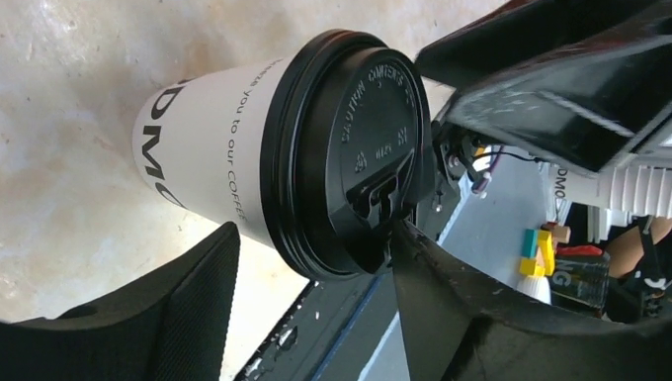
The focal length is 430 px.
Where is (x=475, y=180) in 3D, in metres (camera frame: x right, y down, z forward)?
(0.173, -0.013, 0.540)

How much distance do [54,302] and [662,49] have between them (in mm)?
272

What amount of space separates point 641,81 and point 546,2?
5.1 centimetres

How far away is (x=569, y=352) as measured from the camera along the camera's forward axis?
4.8cm

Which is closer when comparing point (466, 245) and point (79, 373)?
point (79, 373)

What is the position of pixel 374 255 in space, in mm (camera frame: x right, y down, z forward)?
(12, 22, 145)

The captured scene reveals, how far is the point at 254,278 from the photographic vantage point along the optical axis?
10.86 inches

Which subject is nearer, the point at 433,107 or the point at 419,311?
the point at 419,311

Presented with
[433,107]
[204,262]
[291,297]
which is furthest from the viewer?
[433,107]

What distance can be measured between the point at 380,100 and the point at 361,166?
23 mm

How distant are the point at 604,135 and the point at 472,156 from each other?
0.323 m

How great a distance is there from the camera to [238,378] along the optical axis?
276 mm

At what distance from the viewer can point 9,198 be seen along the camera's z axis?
0.162 m

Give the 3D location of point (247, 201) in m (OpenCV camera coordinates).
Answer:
(-0.028, 0.003, 0.135)

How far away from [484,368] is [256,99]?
10.0 cm

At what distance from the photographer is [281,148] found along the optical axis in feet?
0.404

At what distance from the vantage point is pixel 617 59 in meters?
0.173

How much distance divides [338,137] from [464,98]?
0.070m

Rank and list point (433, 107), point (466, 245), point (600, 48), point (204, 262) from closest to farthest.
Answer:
point (204, 262) < point (600, 48) < point (433, 107) < point (466, 245)

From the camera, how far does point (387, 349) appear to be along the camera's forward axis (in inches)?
16.53

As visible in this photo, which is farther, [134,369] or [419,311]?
[419,311]

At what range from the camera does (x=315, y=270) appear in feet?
0.444

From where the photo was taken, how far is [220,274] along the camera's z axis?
11.6cm
